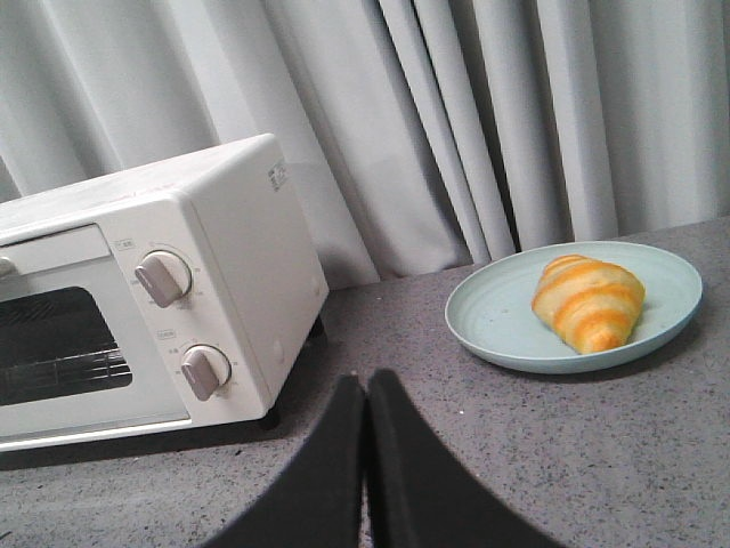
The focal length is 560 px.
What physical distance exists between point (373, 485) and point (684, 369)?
36.5 cm

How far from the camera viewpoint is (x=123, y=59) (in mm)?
622

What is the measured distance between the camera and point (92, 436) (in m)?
0.459

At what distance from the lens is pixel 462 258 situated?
0.674 m

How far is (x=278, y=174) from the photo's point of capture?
522mm

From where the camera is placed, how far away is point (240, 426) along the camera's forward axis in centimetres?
47.1

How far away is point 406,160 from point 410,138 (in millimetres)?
26

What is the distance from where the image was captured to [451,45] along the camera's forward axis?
21.80 inches

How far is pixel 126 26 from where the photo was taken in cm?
61.4

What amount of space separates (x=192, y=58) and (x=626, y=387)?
53.3cm

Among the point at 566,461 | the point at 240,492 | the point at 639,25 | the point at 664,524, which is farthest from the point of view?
the point at 639,25

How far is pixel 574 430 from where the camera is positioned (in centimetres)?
36.2

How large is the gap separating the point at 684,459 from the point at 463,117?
14.91 inches

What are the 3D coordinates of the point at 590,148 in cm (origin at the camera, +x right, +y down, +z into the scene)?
(22.7, -11.6, 57.9)

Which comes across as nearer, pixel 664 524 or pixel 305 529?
pixel 305 529

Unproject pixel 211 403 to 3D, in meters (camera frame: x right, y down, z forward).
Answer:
(-0.120, 0.107, 0.426)

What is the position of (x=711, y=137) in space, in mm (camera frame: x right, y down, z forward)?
(340, -124, 562)

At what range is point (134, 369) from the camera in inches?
17.08

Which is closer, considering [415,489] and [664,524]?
[415,489]

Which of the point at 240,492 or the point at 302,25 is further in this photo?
the point at 302,25

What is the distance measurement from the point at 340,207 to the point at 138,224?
0.304m

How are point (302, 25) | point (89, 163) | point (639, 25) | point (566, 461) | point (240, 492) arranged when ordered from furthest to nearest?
1. point (89, 163)
2. point (302, 25)
3. point (639, 25)
4. point (240, 492)
5. point (566, 461)

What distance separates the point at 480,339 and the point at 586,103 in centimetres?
26.8
